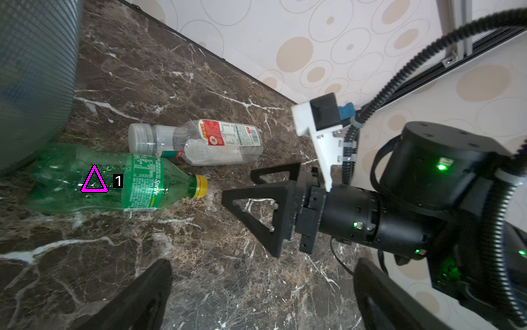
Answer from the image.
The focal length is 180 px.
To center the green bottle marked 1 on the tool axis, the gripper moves 15.6 centimetres left and 0.0 centimetres up.
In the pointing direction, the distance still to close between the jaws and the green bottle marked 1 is 8.6 centimetres.
